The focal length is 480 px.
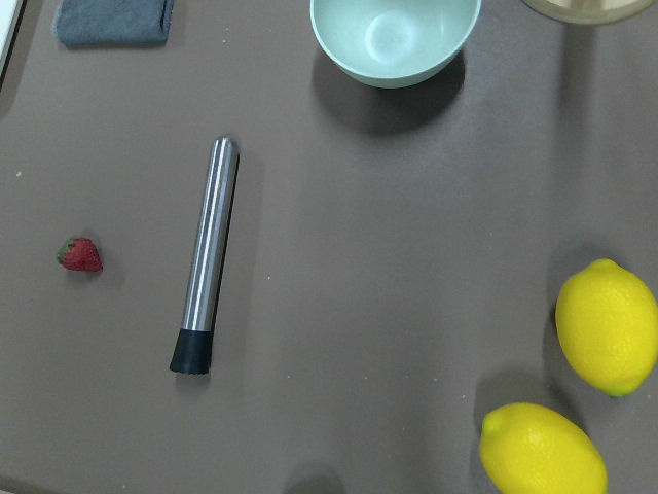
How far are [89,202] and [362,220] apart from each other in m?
0.265

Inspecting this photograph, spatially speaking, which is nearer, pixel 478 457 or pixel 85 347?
pixel 478 457

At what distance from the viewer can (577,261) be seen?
0.373 meters

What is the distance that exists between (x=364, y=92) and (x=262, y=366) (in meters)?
0.257

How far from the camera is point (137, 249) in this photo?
17.37 inches

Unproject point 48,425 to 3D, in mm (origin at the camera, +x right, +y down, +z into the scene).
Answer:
(-255, 163, 430)

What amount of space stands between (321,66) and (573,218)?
0.254 meters

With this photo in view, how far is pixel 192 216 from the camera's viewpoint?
43.6cm

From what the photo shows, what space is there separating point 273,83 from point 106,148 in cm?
17.6

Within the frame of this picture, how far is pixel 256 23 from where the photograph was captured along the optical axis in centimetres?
45.5

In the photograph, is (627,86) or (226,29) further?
(226,29)

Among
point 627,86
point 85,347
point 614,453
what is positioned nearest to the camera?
point 614,453

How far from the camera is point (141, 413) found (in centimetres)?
41.6

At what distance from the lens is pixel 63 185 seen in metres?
0.466

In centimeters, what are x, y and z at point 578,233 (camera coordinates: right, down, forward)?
(19.6, -1.0, 37.6)

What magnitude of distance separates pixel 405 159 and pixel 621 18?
0.212 m

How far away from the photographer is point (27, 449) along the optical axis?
430 millimetres

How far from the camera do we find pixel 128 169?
0.456 m

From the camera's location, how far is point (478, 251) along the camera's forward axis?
15.25 inches

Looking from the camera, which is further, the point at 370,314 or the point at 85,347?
the point at 85,347

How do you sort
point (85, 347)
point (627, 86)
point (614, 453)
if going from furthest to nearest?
1. point (85, 347)
2. point (627, 86)
3. point (614, 453)

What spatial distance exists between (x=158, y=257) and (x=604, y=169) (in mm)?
387

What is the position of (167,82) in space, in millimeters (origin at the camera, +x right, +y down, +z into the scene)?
(-159, -158, 463)
